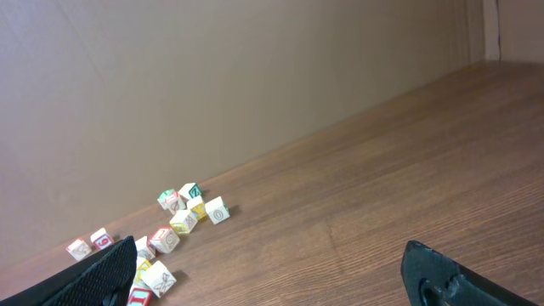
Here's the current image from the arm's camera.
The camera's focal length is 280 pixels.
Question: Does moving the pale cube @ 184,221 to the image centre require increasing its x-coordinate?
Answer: yes

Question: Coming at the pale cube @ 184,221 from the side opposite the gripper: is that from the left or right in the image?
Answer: left

